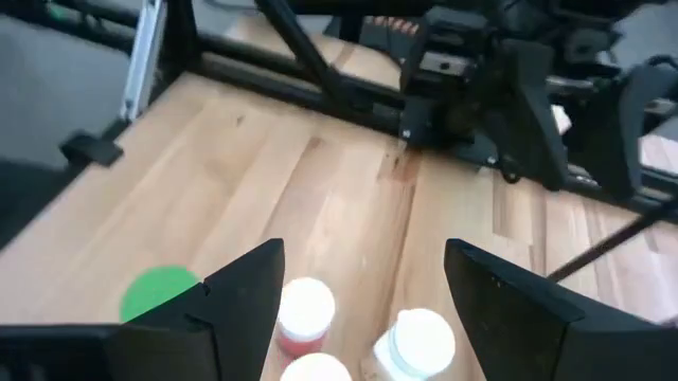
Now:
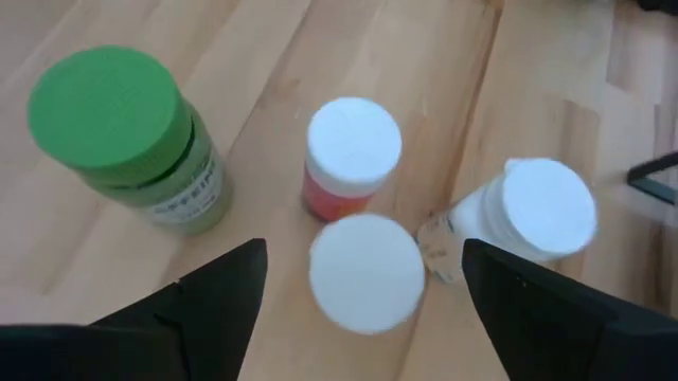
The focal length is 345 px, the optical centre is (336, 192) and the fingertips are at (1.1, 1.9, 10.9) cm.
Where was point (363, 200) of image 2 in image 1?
[317, 341]
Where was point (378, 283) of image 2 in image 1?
out of view
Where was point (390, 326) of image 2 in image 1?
out of view
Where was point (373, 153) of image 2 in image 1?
[317, 315]
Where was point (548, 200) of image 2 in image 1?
[424, 339]
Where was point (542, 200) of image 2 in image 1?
[421, 340]
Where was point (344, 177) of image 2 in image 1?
[301, 332]
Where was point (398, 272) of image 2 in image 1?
out of view
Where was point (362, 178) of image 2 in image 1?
[312, 332]
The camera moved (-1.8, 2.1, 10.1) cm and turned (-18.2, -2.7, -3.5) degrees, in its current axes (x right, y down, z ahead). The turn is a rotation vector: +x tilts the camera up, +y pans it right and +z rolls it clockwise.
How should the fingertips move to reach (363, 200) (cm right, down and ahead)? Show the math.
Same point in image 1: (317, 341)
Lens distortion: small
Without the rotation = (317, 341) rotated by (18.2, 2.7, 3.5) degrees = (329, 222)
Disparity in x = 329 - 363 = -34 px
Pixels from centre = 329 - 336 = -7 px
Depth = (focal length * move right - pixels from centre * move ahead) / disparity = (345 * (-1.8) - (-7) * 10.1) / (-34) = (-621 - (-70.7)) / (-34) = -550.3 / (-34) = 16.2 cm
Right of the camera = (x - centre x) * depth / focal length = (363 - 336) * 16.2 / 345 = 1.3 cm
Down from the camera = (y - centre y) * depth / focal length = (200 - 192) * 16.2 / 345 = 0.4 cm
From the fingertips = (right, down, depth) - fingertips = (1.3, 0.4, 16.2) - (1.1, 1.9, 10.9) = (0.2, -1.5, 5.3) cm
Between the fingers? no
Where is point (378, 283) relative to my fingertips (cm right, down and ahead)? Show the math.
Same point in image 1: out of view, so can't triangulate
Estimated depth: about 12.8 cm
Right of the camera = (x - centre x) * depth / focal length = (378 - 336) * 12.8 / 345 = 1.6 cm
Down from the camera = (y - centre y) * depth / focal length = (283 - 192) * 12.8 / 345 = 3.4 cm
From the fingertips = (right, down, depth) - fingertips = (1.6, 3.4, 12.8) - (1.1, 1.9, 10.9) = (0.5, 1.5, 1.9) cm
Between the fingers? no
